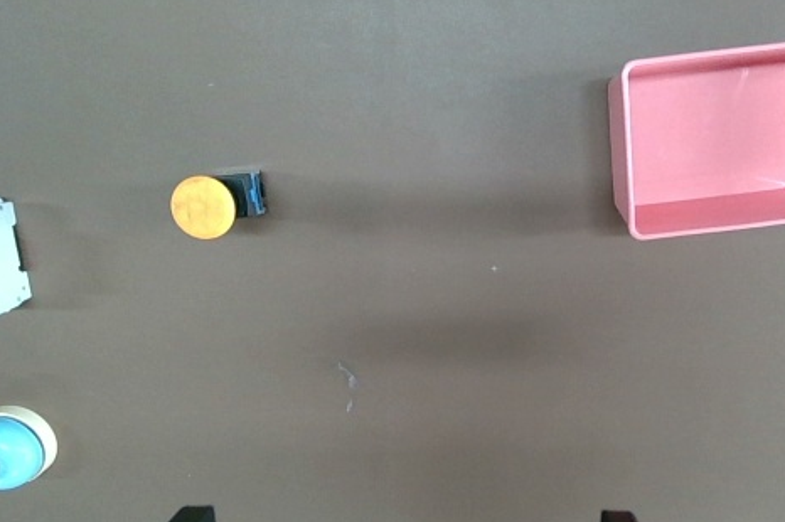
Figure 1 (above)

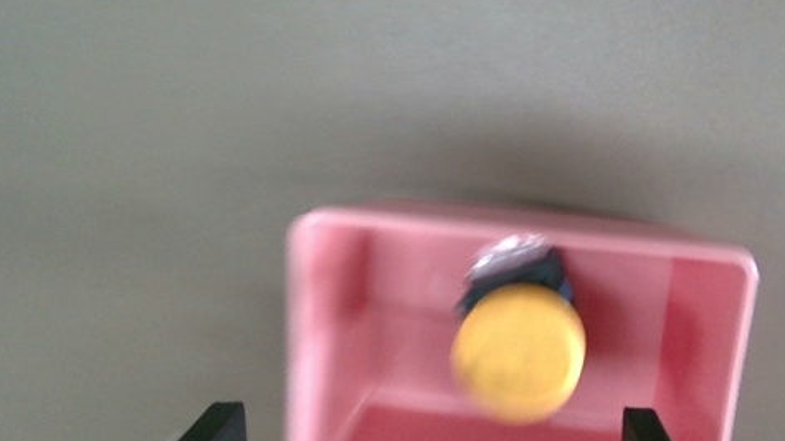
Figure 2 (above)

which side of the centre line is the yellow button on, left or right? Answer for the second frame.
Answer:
right
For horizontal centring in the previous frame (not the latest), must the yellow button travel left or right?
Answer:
right
